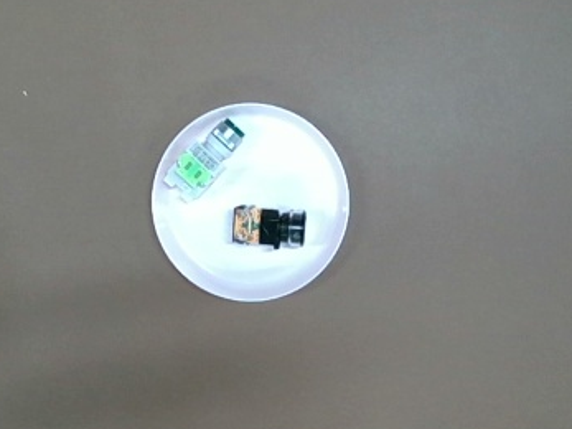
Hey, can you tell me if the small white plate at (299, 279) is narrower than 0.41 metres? Yes
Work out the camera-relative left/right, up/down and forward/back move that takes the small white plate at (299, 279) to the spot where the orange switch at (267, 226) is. Left 0.030 metres, then up 0.050 metres, then back 0.015 metres
